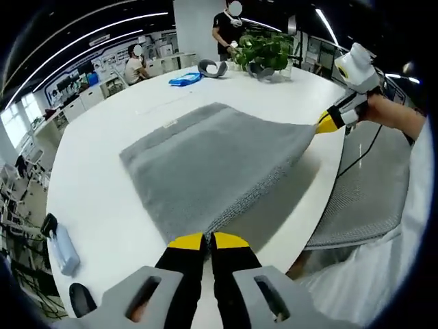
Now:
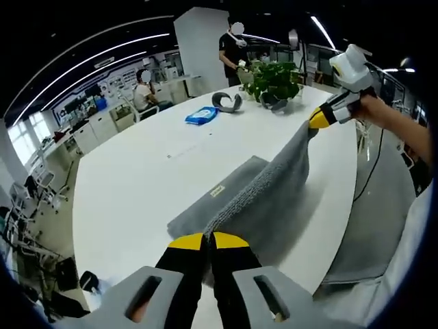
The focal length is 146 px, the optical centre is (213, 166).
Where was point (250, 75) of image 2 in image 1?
[239, 48]
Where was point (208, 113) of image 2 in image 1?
[192, 76]
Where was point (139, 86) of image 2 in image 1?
[131, 59]
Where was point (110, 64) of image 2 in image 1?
[105, 42]
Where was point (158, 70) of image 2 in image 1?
[152, 47]
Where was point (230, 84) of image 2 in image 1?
[221, 59]
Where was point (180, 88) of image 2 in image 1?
[173, 64]
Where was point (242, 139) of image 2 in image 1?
[221, 96]
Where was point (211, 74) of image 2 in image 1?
[205, 52]
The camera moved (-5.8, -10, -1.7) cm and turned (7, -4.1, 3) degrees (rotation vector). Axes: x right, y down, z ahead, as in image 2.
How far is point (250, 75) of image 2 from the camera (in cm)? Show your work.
Match in image 1: (239, 48)
Lens distortion: too large to triangulate
Depth: about 79.3 cm
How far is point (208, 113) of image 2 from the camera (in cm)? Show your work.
Match in image 1: (192, 76)
Lens distortion: too large to triangulate
Depth: about 73.6 cm
